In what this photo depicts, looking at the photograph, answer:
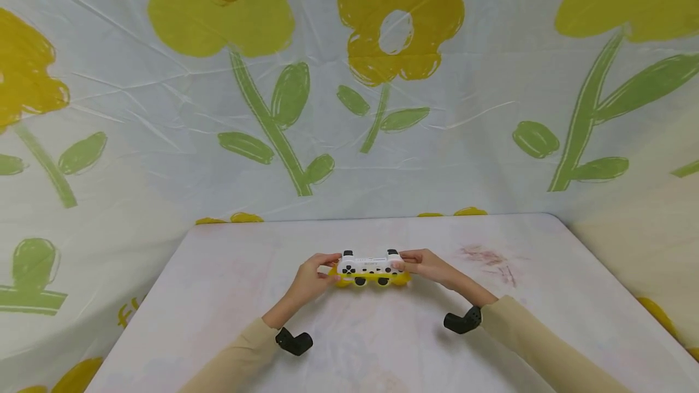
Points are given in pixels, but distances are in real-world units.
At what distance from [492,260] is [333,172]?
42.6 cm

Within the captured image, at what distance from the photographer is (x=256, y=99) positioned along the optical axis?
0.50m

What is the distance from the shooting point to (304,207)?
2.279ft

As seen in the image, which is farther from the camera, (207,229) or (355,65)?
(207,229)

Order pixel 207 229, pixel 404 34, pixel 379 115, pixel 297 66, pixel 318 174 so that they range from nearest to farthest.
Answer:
pixel 404 34
pixel 297 66
pixel 379 115
pixel 318 174
pixel 207 229

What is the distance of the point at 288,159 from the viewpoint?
1.924 ft

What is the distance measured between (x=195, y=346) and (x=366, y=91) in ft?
2.05

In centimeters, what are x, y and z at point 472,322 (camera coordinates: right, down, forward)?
(20.6, 21.9, 40.0)

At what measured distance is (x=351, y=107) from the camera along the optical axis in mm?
488

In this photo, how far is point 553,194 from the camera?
636 millimetres

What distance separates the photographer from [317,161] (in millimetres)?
584

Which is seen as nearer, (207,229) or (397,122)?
(397,122)

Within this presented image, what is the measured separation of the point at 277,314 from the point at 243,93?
432 millimetres

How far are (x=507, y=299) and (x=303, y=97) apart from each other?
1.652 ft

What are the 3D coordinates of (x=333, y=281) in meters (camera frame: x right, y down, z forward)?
(-0.015, 0.188, 0.508)

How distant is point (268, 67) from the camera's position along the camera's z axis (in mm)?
456

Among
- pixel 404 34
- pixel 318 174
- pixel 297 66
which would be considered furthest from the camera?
pixel 318 174

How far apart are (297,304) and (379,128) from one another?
0.39 m

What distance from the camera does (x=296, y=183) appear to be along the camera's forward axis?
0.63 meters

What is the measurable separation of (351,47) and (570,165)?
553mm

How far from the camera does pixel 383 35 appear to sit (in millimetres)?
405

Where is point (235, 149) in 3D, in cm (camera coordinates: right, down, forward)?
(-23.3, -11.2, 56.6)

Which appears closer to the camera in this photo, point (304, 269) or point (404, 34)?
point (404, 34)
